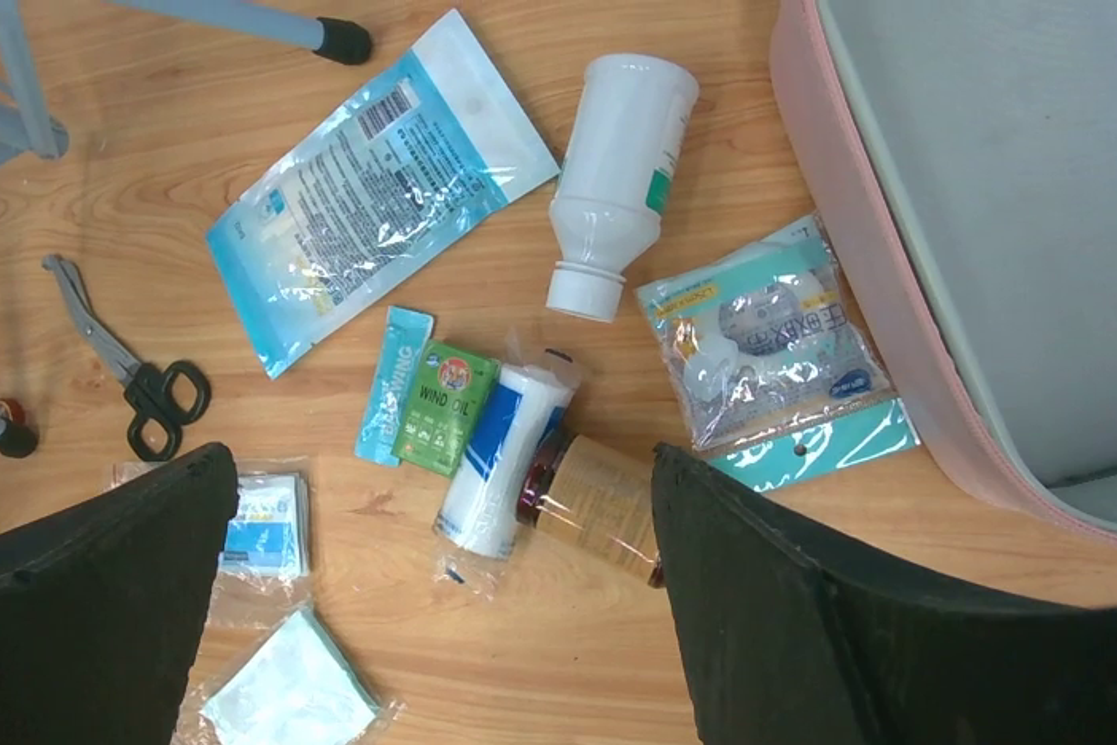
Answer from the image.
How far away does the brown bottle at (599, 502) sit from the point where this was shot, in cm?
26.1 cm.

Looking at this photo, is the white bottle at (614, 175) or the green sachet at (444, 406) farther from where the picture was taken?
The green sachet.

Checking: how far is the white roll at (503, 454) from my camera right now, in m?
0.286 m.

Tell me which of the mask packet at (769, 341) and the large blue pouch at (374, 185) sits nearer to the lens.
The mask packet.

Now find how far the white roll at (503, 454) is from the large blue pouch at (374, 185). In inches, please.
5.6 in.

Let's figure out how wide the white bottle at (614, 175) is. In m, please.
0.042 m.

